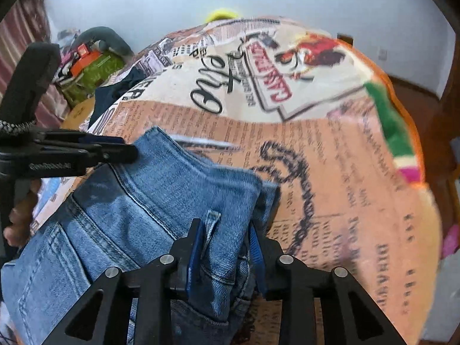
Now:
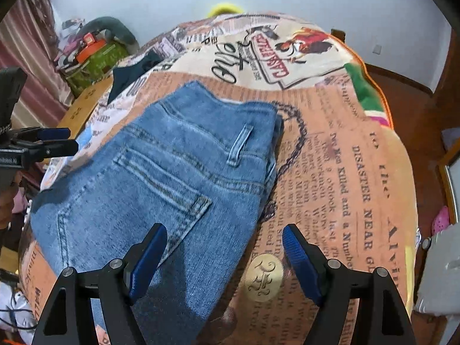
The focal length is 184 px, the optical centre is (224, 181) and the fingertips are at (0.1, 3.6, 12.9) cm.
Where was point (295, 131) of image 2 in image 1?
[297, 208]
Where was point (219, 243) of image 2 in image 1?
out of view
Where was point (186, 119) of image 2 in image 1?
[138, 194]
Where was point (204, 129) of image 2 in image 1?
[157, 215]
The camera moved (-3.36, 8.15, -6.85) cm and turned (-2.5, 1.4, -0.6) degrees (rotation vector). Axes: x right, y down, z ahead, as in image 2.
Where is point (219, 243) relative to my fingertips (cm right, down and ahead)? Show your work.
In image 1: out of view, so can't triangulate
Estimated depth ≈ 13.1 cm
Right of the camera ≈ -0.4 cm
Down from the camera ≈ 4.7 cm
Offset = (right, down, depth) - fingertips = (-0.4, 4.7, 13.1) - (0.1, 3.6, 12.9) = (-0.5, 1.1, 0.2) cm
Between the fingers? maybe
